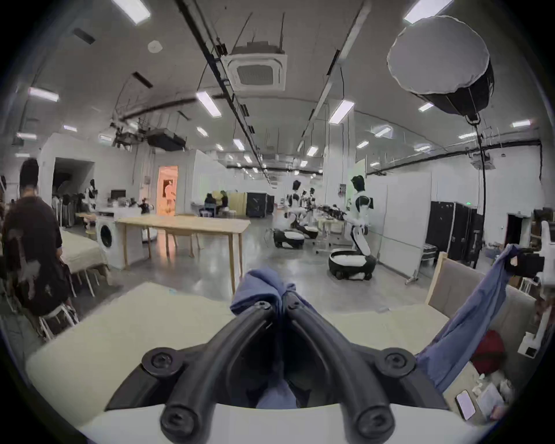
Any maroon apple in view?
no
